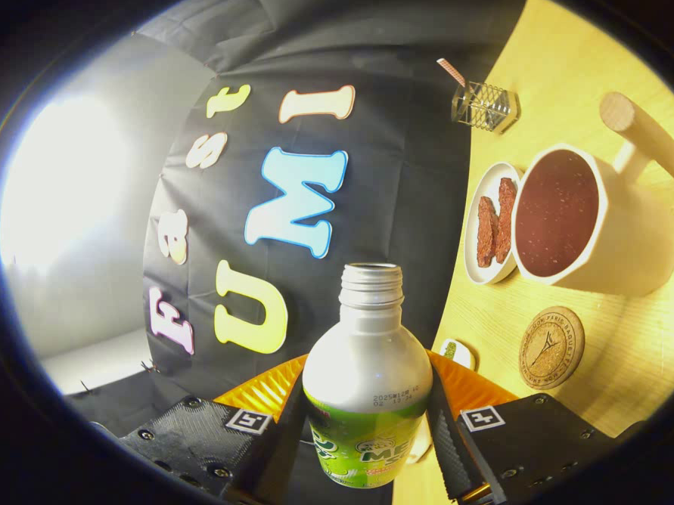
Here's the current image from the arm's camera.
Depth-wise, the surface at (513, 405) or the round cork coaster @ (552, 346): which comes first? surface at (513, 405)
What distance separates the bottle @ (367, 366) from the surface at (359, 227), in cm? 55.9
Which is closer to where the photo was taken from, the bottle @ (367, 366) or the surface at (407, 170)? bottle @ (367, 366)
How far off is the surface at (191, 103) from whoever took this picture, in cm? 92.0
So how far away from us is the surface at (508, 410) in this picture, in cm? 5.4
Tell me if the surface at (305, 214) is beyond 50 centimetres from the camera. Yes
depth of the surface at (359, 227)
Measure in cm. 63.4
